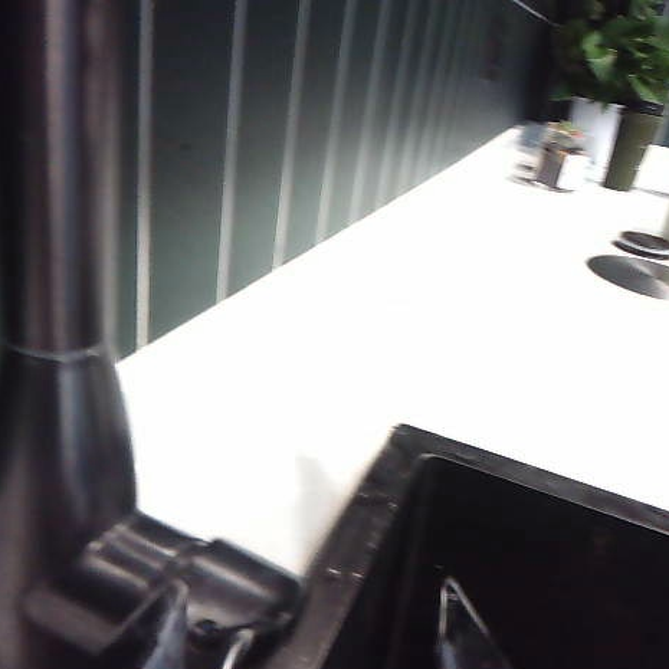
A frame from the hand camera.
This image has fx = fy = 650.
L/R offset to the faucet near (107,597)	Left: 6.1 centimeters.
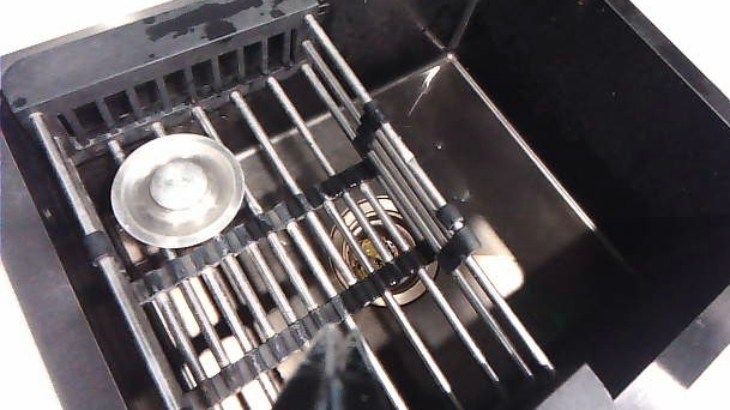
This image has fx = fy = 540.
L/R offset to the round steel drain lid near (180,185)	Left: 14.1 centimeters.
